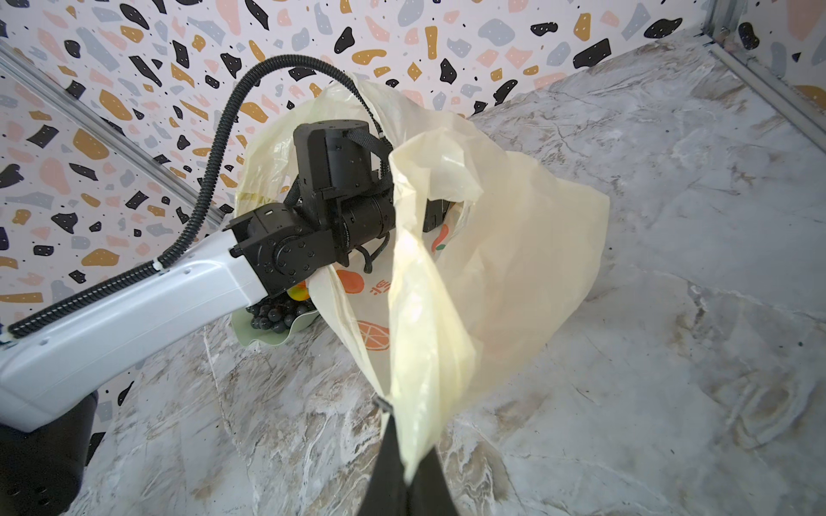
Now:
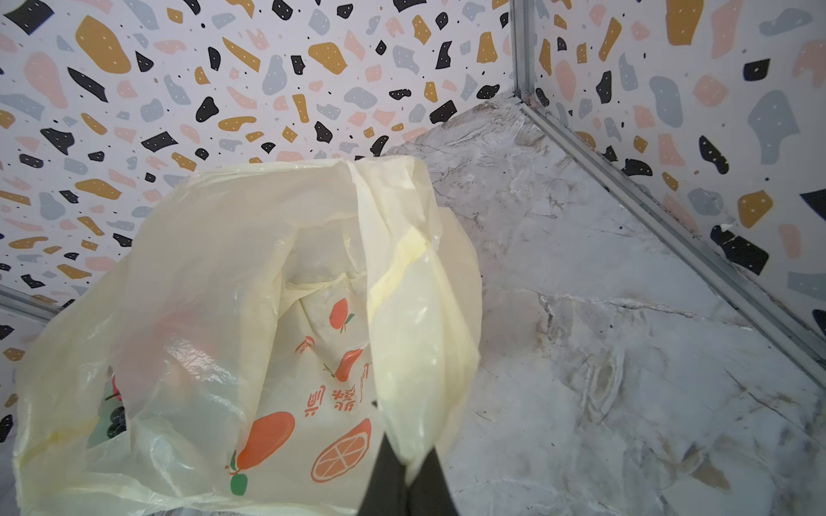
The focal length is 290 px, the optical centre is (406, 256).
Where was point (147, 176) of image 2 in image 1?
[289, 103]
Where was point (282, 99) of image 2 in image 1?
[414, 31]
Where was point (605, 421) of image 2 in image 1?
[759, 450]
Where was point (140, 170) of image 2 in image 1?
[284, 98]
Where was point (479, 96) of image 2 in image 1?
[648, 34]
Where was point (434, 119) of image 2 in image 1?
[578, 62]
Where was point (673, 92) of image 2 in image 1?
out of view
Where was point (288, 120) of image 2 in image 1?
[416, 55]
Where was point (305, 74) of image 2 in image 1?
[443, 3]
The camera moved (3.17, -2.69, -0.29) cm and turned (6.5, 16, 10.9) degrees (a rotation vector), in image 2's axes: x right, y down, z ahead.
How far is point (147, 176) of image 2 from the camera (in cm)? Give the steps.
Same point in image 1: (289, 103)
Lens distortion: small, but non-square pixels can throw off triangulation
Estimated depth ~ 55.8 cm
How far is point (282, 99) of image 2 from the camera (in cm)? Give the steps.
Same point in image 1: (414, 31)
Lens distortion: small, but non-square pixels can throw off triangulation
Estimated depth ~ 52.7 cm
